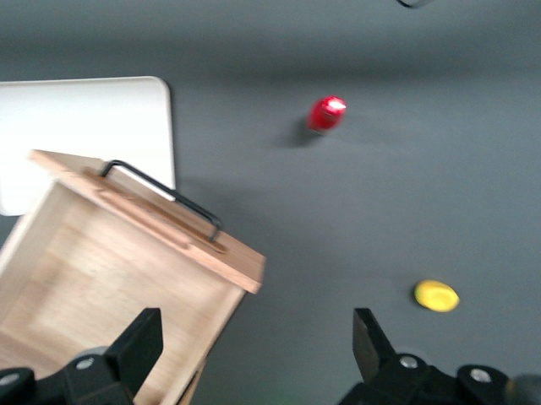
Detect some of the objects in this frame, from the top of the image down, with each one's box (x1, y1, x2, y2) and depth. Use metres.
- white tray: [0, 77, 174, 215], 0.659 m
- red cylindrical object: [307, 95, 347, 132], 0.490 m
- wooden drawer box: [0, 151, 264, 405], 0.477 m
- yellow round object: [414, 280, 460, 312], 0.650 m

